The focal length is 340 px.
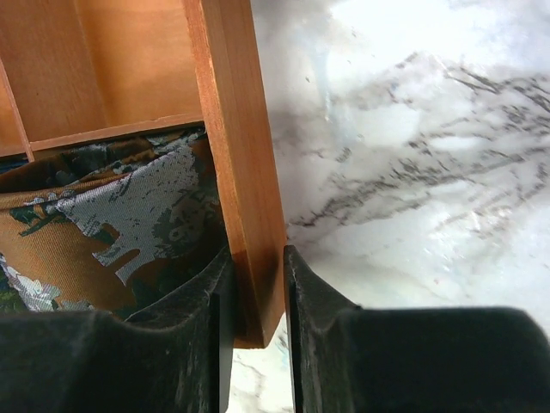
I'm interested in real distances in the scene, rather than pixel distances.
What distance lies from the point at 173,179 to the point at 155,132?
0.027 meters

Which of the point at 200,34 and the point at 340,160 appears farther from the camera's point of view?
the point at 340,160

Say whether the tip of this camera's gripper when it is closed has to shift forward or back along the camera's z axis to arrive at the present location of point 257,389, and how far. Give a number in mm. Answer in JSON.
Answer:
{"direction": "forward", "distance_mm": 50}

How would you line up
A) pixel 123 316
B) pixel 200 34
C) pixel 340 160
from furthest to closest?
pixel 340 160
pixel 123 316
pixel 200 34

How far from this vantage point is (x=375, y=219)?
152 millimetres

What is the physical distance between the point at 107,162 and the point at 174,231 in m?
0.040

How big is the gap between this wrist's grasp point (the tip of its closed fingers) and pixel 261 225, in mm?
20

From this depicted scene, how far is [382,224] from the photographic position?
0.151 meters

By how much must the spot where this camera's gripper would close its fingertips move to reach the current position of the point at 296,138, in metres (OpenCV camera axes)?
(0.014, -0.051, 0.002)

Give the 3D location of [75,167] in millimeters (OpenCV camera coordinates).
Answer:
(-83, -17, 136)

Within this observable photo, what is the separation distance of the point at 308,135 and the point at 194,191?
5.6cm

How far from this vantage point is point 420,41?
12.8 centimetres

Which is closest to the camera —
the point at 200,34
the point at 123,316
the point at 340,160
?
the point at 200,34

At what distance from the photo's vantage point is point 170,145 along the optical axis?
13.2 cm

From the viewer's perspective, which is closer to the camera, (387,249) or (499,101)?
(499,101)

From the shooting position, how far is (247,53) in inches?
5.25

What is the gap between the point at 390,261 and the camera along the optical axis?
155mm

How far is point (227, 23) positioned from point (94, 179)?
73 millimetres

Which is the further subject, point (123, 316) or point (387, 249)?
point (387, 249)

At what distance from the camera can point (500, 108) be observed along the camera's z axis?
4.98 inches

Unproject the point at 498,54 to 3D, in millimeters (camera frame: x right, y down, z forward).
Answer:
(81, -57, 122)

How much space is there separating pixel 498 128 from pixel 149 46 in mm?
156

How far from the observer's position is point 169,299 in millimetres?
88

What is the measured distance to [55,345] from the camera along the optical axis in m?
0.032

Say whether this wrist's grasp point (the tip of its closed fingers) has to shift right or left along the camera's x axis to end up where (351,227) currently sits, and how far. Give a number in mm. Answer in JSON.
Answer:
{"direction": "right", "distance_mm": 40}

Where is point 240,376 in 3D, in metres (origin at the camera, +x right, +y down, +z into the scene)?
(-0.022, 0.100, 0.200)

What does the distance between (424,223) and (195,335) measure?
11.4 cm
